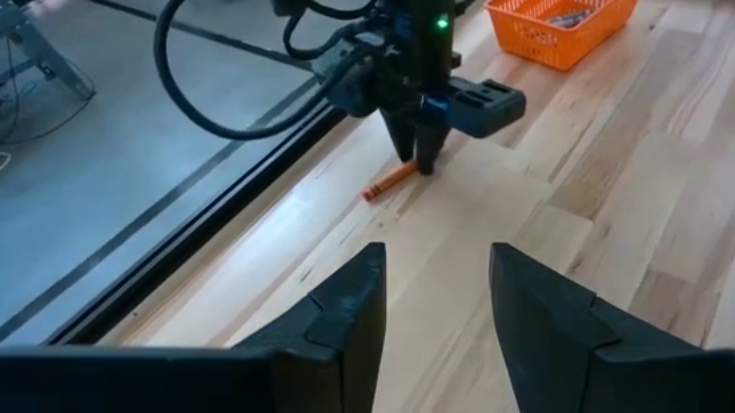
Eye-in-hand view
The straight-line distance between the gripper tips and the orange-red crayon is 11 inches.
